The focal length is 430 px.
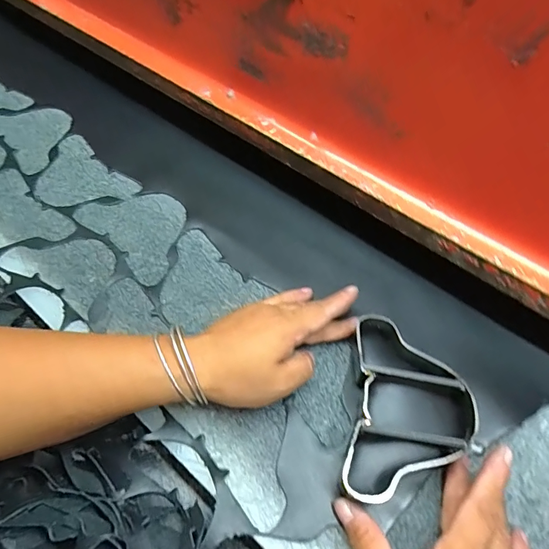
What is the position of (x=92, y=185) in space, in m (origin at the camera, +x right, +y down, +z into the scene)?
(-0.201, -0.099, 0.471)

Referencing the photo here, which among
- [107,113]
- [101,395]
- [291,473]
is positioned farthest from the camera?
[107,113]

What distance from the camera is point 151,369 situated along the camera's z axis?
0.968ft

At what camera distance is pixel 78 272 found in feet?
1.356

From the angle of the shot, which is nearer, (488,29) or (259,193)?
(488,29)

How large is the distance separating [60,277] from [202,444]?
0.212 metres

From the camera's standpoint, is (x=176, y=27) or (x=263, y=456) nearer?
(x=263, y=456)

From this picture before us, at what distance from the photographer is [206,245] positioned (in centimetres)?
43.4

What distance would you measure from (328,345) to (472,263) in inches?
5.48

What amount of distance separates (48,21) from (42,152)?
0.185 meters

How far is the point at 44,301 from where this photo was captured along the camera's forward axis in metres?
0.400

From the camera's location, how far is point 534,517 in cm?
30.7

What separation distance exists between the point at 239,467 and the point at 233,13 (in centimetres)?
37.9

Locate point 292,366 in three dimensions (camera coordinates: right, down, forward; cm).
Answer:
(1.4, 7.0, 32.3)

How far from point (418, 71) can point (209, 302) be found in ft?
0.836

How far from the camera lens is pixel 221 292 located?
0.405m

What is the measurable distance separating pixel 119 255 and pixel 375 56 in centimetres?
29.0

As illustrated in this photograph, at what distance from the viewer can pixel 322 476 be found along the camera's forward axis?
32.0 cm

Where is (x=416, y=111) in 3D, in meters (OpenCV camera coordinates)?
(0.107, -0.123, 0.321)

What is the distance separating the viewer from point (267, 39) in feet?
1.209

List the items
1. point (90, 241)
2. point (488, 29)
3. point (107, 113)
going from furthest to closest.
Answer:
point (107, 113) → point (90, 241) → point (488, 29)

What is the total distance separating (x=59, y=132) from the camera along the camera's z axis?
0.515 metres
